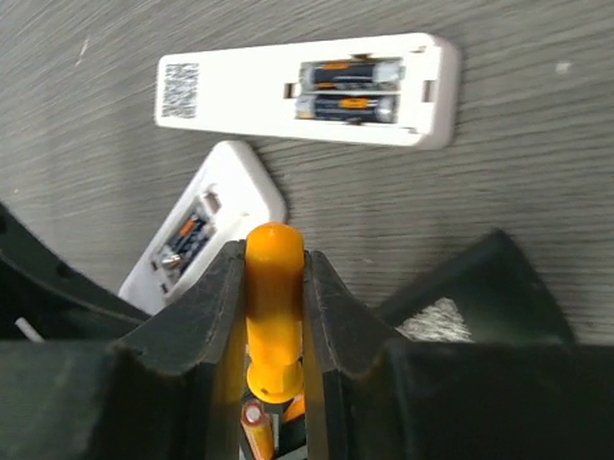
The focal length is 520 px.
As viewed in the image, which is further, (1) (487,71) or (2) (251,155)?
(2) (251,155)

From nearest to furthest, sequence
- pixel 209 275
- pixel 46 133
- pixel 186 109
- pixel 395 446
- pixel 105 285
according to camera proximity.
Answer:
pixel 395 446 → pixel 209 275 → pixel 186 109 → pixel 105 285 → pixel 46 133

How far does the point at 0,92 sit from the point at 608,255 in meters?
0.49

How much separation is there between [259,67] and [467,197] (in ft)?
0.31

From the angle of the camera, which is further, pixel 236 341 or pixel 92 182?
pixel 92 182

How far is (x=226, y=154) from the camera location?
21.9 cm

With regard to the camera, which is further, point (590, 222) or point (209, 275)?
point (590, 222)

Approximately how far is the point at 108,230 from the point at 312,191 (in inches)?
6.82

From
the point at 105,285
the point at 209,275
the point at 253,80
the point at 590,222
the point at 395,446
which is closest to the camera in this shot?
the point at 395,446

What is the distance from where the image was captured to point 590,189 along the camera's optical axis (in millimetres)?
146

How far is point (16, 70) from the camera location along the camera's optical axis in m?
0.42

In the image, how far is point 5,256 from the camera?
0.19m

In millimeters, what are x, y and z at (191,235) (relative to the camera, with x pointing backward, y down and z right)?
(-237, 3, -54)

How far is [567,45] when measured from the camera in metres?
0.15

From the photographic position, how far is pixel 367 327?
0.09m

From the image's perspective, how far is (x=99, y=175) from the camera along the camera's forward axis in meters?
0.33

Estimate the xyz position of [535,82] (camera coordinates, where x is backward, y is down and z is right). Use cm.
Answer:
(-15.3, -4.4, 6.8)

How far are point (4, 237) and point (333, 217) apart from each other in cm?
12.7

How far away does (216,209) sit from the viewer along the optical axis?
222 mm

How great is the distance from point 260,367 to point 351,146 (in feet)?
0.29

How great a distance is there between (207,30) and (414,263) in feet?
0.52

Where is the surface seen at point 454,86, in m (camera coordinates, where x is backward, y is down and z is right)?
(-0.164, -0.046, 0.047)

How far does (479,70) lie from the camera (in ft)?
0.54
